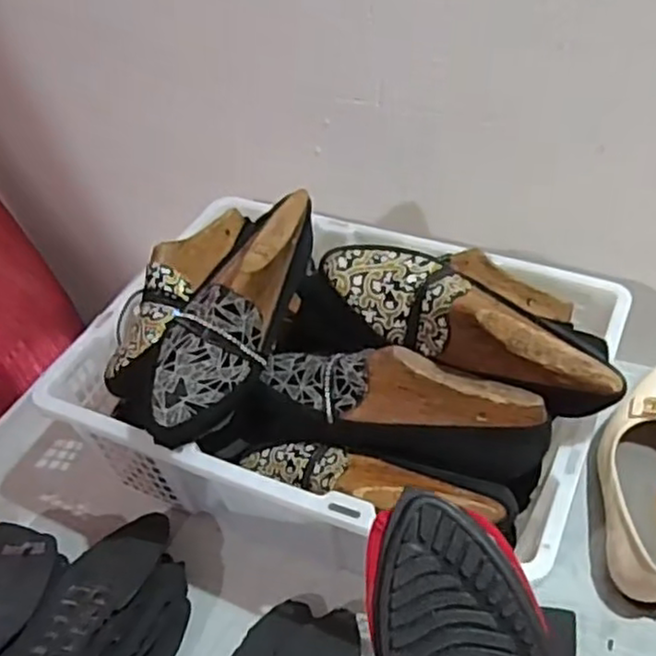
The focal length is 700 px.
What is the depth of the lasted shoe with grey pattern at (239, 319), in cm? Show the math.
Edges: (311, 212), (146, 429)
Actual size ≈ 23.3 cm
Size in pixels = √((311 - 146)² + (429 - 212)²) = 273 px
Depth = focal length · actual size / size in pixels = 700 · 23.3 / 273 = 59.7 cm
